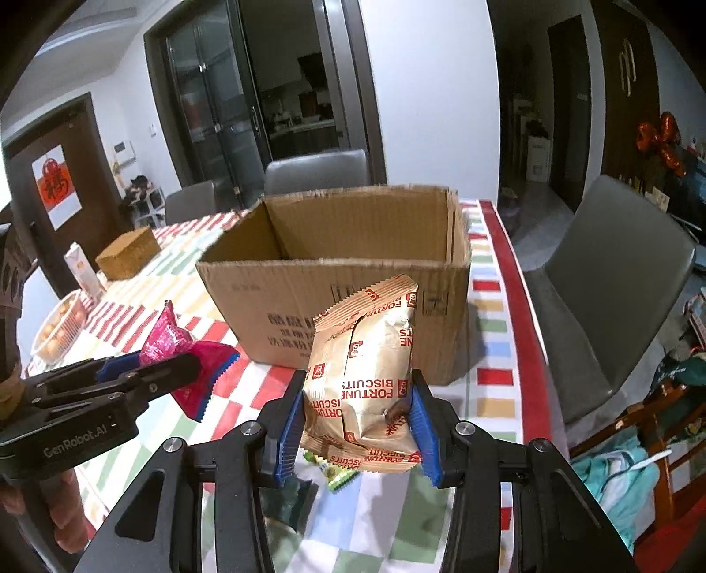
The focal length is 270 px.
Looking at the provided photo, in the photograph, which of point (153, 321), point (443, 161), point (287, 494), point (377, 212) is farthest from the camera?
point (443, 161)

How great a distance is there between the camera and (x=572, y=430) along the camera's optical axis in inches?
15.27

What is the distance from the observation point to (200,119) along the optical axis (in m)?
1.355

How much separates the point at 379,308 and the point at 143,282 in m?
0.728

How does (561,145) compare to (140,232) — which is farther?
(561,145)

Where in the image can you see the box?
(335, 281)

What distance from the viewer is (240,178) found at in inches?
65.72

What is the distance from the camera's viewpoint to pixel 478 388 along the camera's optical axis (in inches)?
9.74

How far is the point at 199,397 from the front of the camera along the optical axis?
138 millimetres

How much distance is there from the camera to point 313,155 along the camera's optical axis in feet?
2.504

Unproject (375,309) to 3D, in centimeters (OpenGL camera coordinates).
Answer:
(0.8, -0.2, -11.2)

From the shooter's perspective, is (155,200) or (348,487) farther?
(155,200)

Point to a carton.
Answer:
(81, 269)

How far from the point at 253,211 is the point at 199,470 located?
29.9 centimetres

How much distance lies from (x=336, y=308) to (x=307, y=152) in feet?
12.242

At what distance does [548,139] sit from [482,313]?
344.4cm

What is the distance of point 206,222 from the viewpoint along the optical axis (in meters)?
0.769

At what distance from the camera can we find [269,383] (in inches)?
11.52

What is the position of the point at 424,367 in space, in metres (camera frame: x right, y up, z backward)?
(0.061, -0.058, -0.237)
